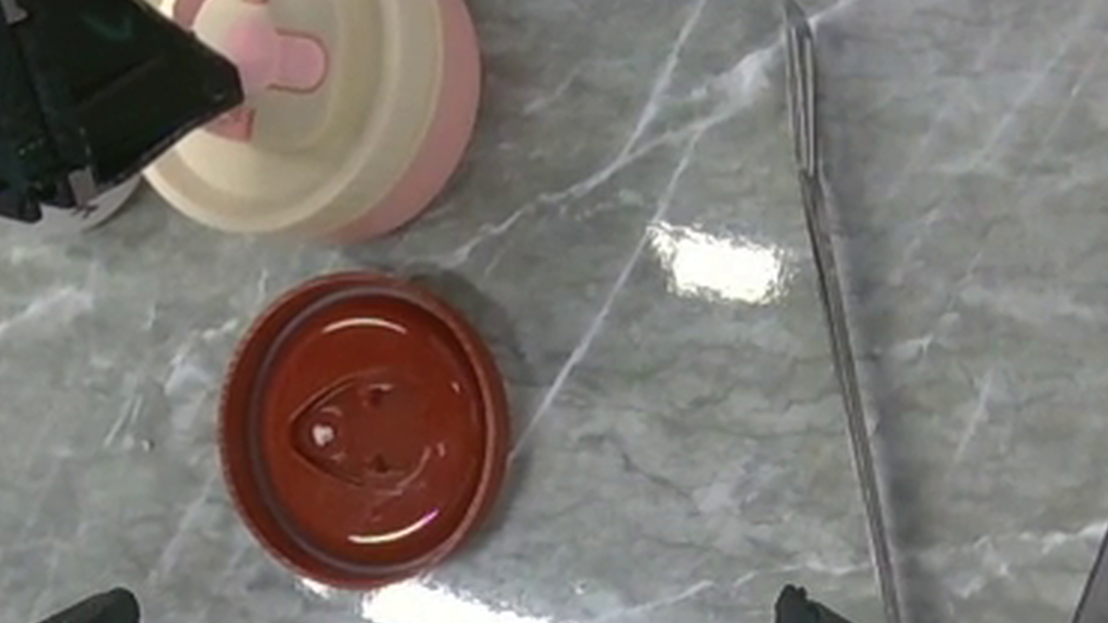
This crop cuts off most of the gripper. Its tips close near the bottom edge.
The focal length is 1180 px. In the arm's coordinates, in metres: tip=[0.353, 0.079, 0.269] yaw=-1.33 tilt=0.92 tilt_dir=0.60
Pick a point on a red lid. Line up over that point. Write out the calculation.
Red lid: at (364, 400)
Going straight down, the gripper lands at: (820, 508)
Error right in the picture: about -0.166 m
Error up in the picture: about 0.038 m
Picture right, in the arm's axes = (cos(yaw), sin(yaw)) = (cos(-1.33), sin(-1.33)) = (0.238, -0.971)
Picture up, in the arm's axes = (-sin(yaw), cos(yaw)) = (0.971, 0.238)
Move = error right * picture right + error up * picture up = -0.166 * (0.238, -0.971) + 0.038 * (0.971, 0.238) = (-0.003, 0.170) m
Target = tip + move = (0.353, 0.079) + (-0.003, 0.170) = (0.350, 0.249) m
Length of the move = sqrt((-0.003)^2 + 0.170^2) = 0.170 m
Lined up already (within 0.02 m)? 0.170 >= 0.02, so no
